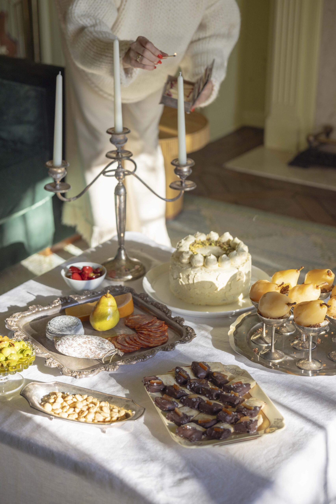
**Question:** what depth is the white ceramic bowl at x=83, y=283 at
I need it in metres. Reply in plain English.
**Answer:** Its depth is about 2.10 m.

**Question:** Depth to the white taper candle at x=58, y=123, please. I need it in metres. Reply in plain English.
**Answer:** About 2.02 m from the camera.

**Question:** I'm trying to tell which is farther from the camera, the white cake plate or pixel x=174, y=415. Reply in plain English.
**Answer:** The white cake plate is further.

